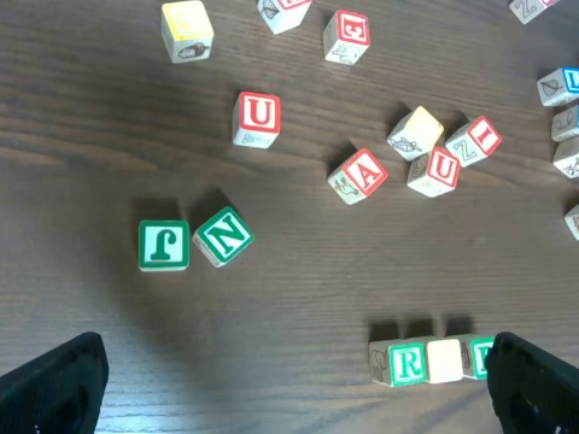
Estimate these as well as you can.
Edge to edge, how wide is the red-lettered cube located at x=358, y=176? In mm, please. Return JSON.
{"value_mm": 40}
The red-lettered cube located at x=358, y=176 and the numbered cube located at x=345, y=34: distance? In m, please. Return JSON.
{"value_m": 0.124}
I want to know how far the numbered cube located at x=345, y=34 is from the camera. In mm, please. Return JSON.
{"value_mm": 325}
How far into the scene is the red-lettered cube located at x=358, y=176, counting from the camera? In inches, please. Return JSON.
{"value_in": 11.9}
